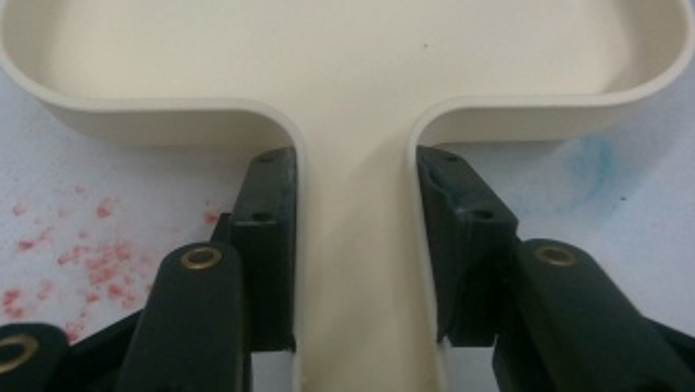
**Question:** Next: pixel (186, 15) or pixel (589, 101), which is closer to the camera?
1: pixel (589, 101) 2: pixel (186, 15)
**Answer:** 1

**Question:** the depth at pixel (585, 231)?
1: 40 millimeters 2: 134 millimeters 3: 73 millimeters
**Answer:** 2

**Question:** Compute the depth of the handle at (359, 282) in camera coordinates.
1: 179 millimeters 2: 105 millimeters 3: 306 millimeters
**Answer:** 2

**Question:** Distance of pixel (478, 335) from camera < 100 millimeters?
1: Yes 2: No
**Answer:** 1

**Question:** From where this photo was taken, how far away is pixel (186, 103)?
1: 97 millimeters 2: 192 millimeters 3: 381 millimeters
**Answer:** 1

